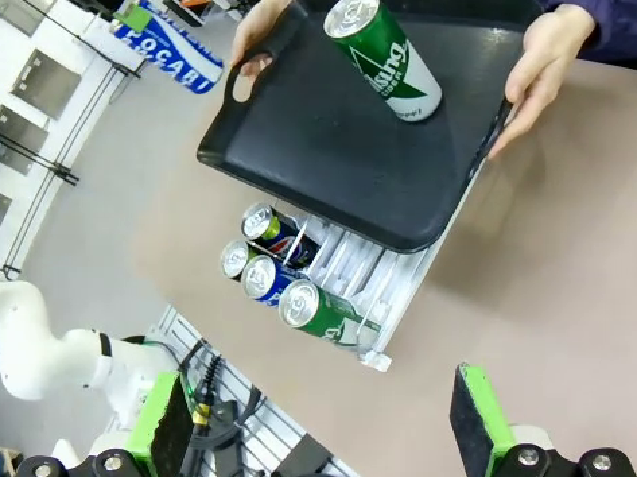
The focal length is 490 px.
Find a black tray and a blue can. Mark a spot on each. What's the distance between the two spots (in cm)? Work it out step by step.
Black tray: at (317, 139), depth: about 57.0 cm
Blue can: at (265, 279), depth: about 54.0 cm
Difference in the image plane: about 17.0 cm
Depth difference = 57.0 - 54.0 = 3.0 cm
Straight-line distance = sqrt(difference in the image plane^2 + depth difference^2) = sqrt(17.0^2 + 3.0^2) = 17.3 cm
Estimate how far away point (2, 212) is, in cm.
376.1
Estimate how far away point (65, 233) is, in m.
3.54
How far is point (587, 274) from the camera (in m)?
0.47
